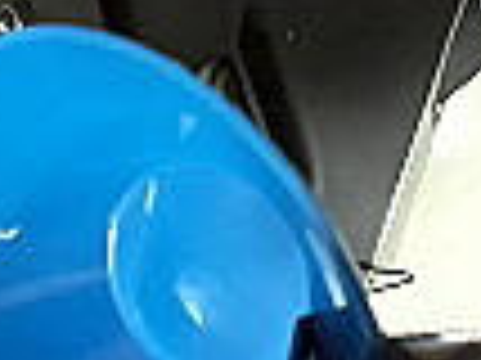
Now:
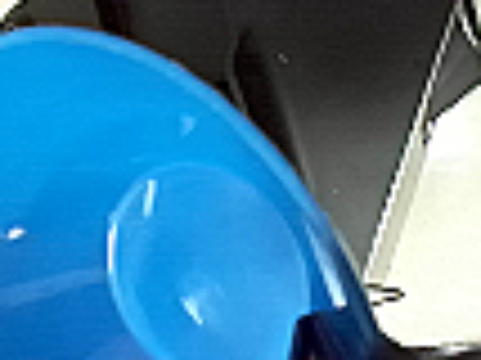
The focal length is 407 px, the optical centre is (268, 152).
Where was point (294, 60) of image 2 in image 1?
[300, 35]
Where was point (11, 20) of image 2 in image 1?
[6, 1]
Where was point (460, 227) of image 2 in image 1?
[466, 211]
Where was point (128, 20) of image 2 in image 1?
out of view
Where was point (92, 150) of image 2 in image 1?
[99, 106]
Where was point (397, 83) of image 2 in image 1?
[410, 57]
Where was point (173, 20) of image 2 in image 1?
out of view
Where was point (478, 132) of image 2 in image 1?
out of view
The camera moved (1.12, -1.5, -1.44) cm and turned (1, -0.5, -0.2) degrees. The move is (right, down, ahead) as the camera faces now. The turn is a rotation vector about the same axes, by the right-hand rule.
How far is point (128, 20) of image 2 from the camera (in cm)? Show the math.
In image 1: out of view, so can't triangulate
Depth ≈ 58.8 cm
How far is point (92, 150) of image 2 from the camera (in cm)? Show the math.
In image 1: (99, 106)
Lens distortion: small
Without the rotation = (99, 106) rotated by (-1, 0.5, 0.2) degrees = (104, 113)
Parallax in y = 113 − 150 = -37 px
Pixels from centre = 113 − 152 = -39 px
Depth = (focal length × move down − pixels from centre × move ahead) ÷ parallax = (407 × (-1.5) − (-39) × (-1.44)) ÷ (-37) = (-610.5 − 56.16) ÷ (-37) = -666.66 ÷ (-37) = 18.0 cm
